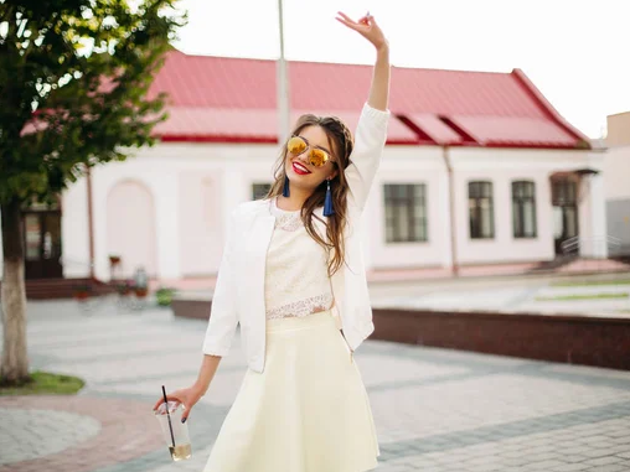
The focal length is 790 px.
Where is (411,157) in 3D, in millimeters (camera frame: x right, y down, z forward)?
(3623, -2944, 29902)

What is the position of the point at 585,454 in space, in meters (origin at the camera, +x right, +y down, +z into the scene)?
(1.78, 1.43, 5.19)

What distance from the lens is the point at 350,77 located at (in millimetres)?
23388

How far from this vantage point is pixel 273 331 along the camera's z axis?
9.40 feet

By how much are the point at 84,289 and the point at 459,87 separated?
12998mm

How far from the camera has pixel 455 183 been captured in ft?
101

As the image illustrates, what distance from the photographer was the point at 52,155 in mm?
9074

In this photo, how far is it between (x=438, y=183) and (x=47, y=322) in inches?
651

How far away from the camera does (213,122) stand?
2803 centimetres

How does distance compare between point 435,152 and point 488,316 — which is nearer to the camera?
point 488,316

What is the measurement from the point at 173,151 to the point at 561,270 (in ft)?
48.5

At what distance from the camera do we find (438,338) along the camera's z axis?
11347mm

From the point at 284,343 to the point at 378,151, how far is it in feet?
2.58

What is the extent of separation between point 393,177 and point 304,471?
27.5 meters

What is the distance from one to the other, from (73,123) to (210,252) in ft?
60.4

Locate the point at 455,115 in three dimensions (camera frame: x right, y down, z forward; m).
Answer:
(5.47, -4.67, 30.81)

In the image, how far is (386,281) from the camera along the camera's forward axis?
28249 mm

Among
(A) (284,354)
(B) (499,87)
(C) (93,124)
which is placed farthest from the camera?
(B) (499,87)

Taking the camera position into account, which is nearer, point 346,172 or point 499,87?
point 346,172

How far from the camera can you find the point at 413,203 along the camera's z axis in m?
30.3

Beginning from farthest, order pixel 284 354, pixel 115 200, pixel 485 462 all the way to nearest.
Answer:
pixel 115 200, pixel 485 462, pixel 284 354

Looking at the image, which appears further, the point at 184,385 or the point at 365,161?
the point at 184,385

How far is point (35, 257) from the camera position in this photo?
90.3 feet
